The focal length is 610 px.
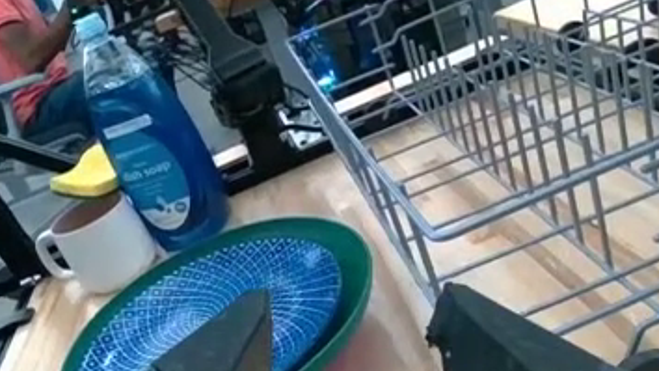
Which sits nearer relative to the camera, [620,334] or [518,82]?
[620,334]

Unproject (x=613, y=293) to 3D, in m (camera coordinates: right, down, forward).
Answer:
(0.194, 0.075, 0.418)

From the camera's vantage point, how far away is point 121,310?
516mm

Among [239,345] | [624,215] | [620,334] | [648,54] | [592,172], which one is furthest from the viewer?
[648,54]

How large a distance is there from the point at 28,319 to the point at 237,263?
335 mm

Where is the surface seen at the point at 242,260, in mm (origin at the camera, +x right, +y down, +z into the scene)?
(-79, 68, 540)

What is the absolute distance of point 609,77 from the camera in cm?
67.5

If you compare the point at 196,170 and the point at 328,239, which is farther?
the point at 196,170

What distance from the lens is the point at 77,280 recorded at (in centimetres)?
69.4

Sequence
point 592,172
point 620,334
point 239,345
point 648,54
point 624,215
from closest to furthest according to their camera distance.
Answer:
point 239,345 < point 592,172 < point 620,334 < point 624,215 < point 648,54

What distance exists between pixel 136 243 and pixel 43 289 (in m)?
0.179

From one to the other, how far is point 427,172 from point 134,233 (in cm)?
33.8

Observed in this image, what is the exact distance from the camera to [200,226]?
718 millimetres

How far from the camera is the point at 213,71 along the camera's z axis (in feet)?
2.473

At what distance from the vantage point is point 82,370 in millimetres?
455

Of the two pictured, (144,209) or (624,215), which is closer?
(624,215)

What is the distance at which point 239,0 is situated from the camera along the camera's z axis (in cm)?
226.8

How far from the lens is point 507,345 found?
8.1 cm

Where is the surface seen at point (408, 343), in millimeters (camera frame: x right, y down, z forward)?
(58, 117, 445)

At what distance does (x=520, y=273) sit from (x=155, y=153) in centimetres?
41.1

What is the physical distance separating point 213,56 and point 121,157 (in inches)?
6.99

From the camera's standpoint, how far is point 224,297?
508mm

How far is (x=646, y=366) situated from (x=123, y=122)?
0.544 metres
